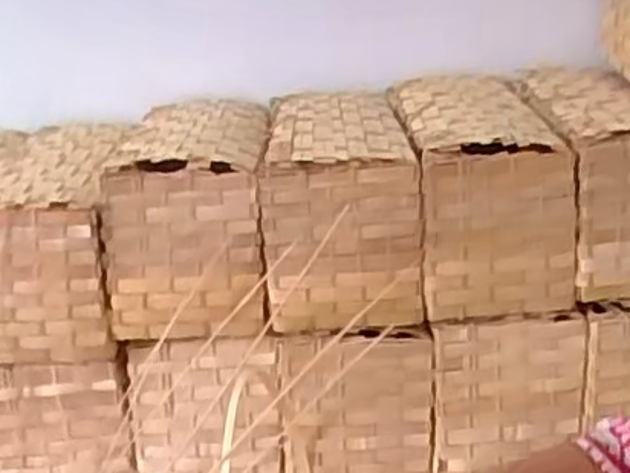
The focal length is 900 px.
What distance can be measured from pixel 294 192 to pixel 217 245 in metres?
0.111

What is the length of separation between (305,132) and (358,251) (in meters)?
0.185

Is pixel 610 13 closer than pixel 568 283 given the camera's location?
No

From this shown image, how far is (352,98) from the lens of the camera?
1.280 metres

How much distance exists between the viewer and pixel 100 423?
1.133 meters

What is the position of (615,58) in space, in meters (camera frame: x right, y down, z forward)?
(0.397, -0.234, 1.193)

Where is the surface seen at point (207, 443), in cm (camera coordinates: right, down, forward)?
(-13.6, 26.1, 114.0)

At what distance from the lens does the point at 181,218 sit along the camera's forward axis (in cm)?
105.8

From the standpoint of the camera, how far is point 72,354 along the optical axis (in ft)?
3.649

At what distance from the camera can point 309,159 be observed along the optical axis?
3.442ft

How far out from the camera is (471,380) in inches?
43.24

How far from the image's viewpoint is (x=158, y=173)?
1054 millimetres

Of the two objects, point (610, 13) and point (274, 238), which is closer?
point (274, 238)

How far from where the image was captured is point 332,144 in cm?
109.5

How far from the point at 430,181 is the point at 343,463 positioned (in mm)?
386

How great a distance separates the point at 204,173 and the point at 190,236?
0.076 metres

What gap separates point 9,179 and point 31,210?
0.130m

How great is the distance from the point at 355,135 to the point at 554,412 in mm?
422

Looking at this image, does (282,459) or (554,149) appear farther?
(282,459)

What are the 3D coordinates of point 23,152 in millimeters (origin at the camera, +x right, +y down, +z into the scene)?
(-418, -121, 1296)

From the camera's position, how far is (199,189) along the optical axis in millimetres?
1050
